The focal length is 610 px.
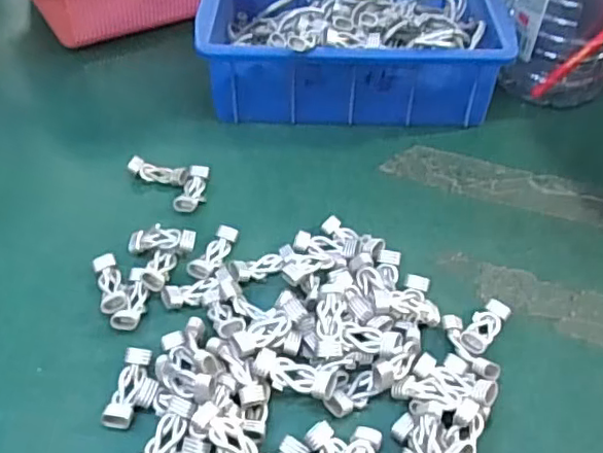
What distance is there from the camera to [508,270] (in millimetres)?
398

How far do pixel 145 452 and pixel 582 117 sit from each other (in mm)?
426

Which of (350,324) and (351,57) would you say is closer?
(350,324)

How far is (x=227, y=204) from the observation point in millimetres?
438

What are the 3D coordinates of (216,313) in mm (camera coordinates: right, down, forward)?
(-51, 52, 366)

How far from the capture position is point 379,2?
1.639 ft

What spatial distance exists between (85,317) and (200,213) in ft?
0.35

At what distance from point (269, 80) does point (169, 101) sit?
10.2 cm

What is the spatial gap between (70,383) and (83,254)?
3.68 inches

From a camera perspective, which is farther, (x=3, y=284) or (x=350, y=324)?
(x=3, y=284)

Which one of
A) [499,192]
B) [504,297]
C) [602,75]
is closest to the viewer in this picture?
[504,297]

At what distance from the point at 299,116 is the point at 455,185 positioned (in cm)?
13.7

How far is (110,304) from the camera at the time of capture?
36.7 centimetres

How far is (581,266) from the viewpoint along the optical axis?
0.40 metres

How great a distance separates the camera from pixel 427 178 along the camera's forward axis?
45.9cm

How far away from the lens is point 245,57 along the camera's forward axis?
0.46 m

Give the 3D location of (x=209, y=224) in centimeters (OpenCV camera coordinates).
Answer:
(-6.4, -0.1, 42.4)

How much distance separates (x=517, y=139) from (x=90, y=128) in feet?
1.15

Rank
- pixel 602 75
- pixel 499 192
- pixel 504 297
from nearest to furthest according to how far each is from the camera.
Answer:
1. pixel 504 297
2. pixel 499 192
3. pixel 602 75

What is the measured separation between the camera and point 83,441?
317 millimetres

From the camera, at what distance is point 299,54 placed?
1.465 ft

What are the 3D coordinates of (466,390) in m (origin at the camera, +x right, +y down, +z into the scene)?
(0.088, 0.087, 0.326)

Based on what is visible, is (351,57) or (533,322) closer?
(533,322)
